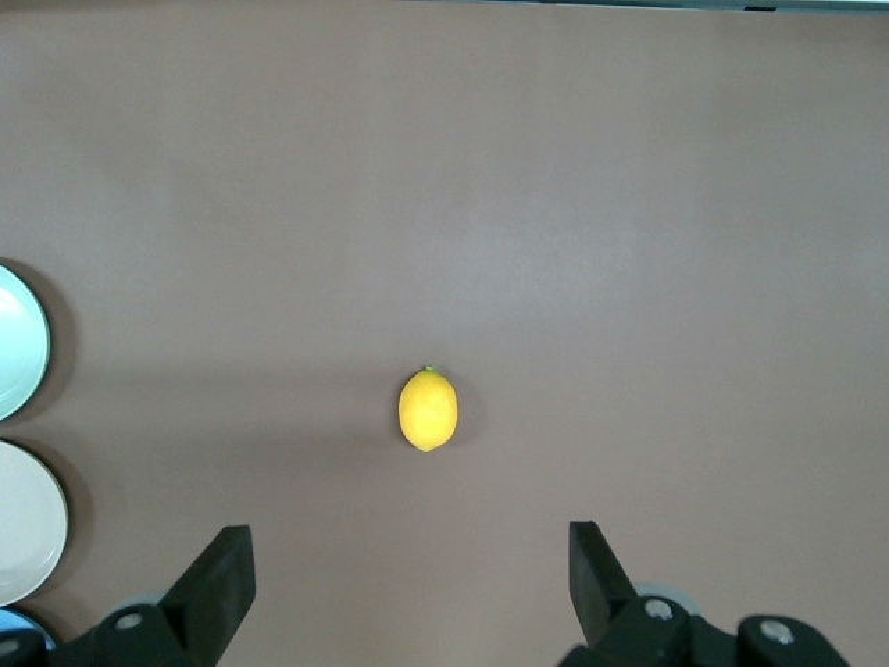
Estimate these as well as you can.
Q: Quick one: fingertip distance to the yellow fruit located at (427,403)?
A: 42.1 cm
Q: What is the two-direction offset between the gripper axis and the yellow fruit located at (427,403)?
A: left: 0.8 cm, then down: 6.3 cm
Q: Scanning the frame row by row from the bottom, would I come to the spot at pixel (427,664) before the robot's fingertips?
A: yes
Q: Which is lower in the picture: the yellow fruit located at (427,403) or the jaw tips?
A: the jaw tips
